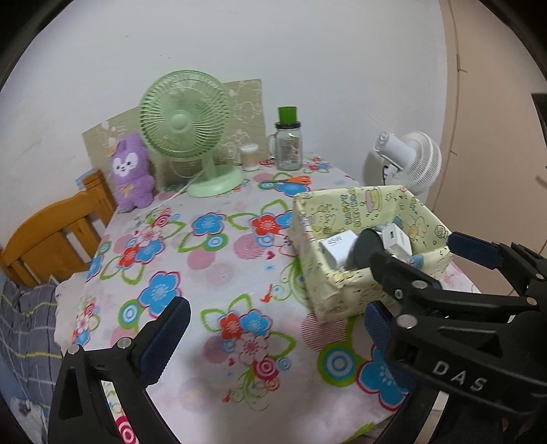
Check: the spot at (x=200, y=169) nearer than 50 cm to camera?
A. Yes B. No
B.
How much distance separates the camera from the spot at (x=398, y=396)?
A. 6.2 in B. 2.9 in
A.
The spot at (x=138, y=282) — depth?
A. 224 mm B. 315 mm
B.
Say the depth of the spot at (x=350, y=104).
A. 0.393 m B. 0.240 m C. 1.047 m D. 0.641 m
D.
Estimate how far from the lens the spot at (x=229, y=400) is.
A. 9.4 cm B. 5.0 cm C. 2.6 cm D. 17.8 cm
D.
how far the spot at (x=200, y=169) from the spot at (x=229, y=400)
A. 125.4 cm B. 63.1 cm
B.
